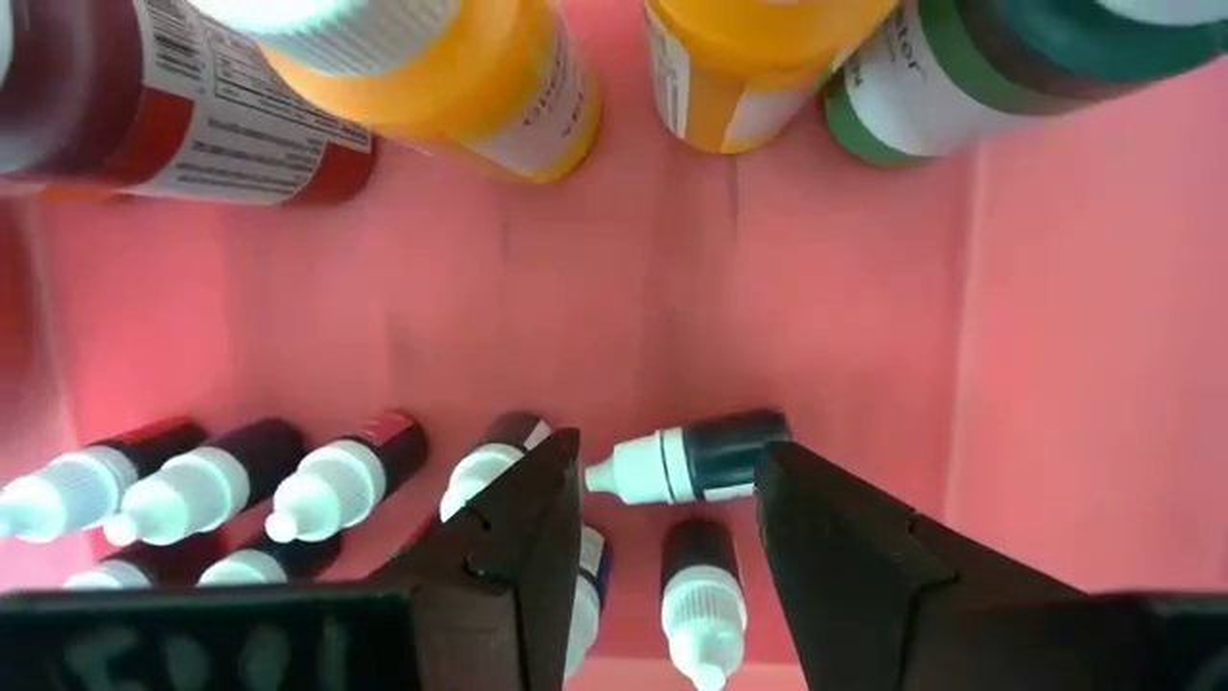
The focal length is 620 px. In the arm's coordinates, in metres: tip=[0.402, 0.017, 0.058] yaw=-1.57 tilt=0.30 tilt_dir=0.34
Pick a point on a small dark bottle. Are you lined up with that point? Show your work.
Small dark bottle: pixel (691, 457)
Going straight down, the gripper lands at: (679, 429)
Offset right in the image ≈ 0.003 m
Offset up in the image ≈ -0.006 m
Image right, in the arm's axes = (cos(yaw), sin(yaw)) = (cos(-1.57), sin(-1.57)) = (0.001, -1.000)
Image up, in the arm's axes = (-sin(yaw), cos(yaw)) = (1.000, 0.001)
Move = offset right * image right + offset up * image up = 0.003 * (0.001, -1.000) + (-0.006) * (1.000, 0.001) = (-0.006, -0.003) m
New position = tip + move = (0.402, 0.017) + (-0.006, -0.003) = (0.396, 0.014) m
Length of the move = sqrt((-0.006)^2 + (-0.003)^2) = 0.007 m
Lined up (within 0.02 m)? 0.007 < 0.02, so yes
